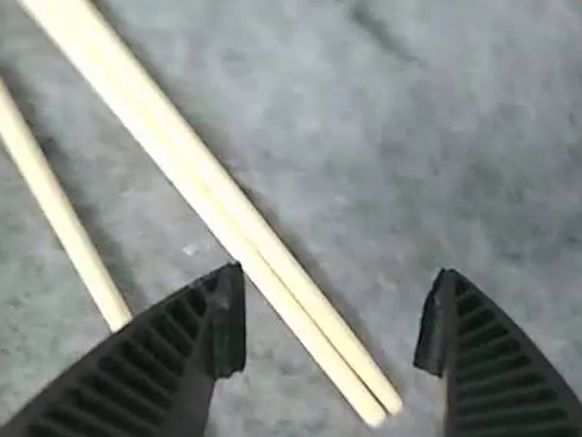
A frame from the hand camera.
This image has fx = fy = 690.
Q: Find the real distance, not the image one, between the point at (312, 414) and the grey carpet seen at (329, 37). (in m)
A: 0.095 m
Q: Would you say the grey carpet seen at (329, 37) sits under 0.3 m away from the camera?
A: Yes
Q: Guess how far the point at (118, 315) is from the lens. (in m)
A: 0.175 m
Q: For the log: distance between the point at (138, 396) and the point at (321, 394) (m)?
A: 0.093 m
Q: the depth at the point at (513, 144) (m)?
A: 0.164 m
